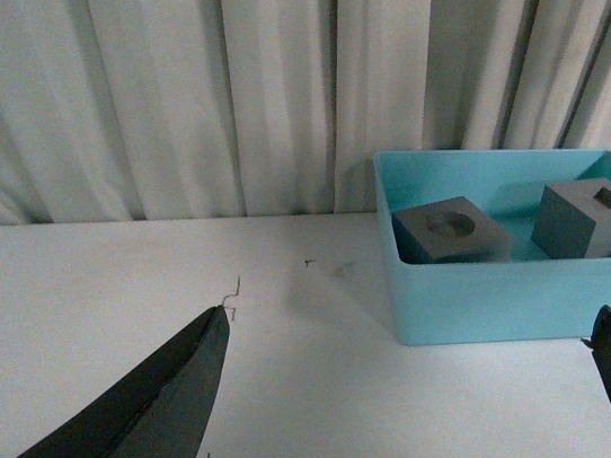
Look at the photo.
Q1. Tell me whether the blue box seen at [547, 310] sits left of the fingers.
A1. Nope.

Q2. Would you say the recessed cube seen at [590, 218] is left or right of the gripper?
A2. Right.

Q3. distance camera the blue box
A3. 0.412 metres.

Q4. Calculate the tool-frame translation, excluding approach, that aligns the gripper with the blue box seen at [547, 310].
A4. Right: 0.163 metres, then down: 0.212 metres.

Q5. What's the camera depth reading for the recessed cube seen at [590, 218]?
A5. 0.479 metres.

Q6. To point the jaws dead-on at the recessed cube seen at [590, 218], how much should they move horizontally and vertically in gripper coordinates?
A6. Right: 0.237 metres, then down: 0.172 metres.

